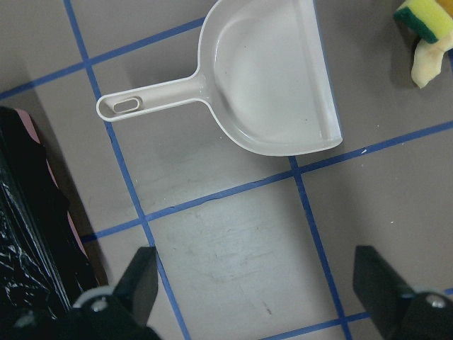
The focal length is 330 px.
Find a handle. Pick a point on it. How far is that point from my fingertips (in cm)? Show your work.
Where the fingertips would meet: pixel (256, 249), depth ≈ 15.9 cm
Handle: pixel (122, 105), depth ≈ 38.2 cm
Ahead = object depth − fingertip depth = 38.2 − 15.9 = 22.3 cm
Right of the fingertips ≈ -13.9 cm
Down from the fingertips ≈ -11.2 cm
Distance = √(ahead² + right² + down²) = √(22.3² + (-13.9)² + (-11.2)²) = 28.6 cm
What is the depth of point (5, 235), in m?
0.45
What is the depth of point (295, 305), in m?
0.49
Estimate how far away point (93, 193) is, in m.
0.49
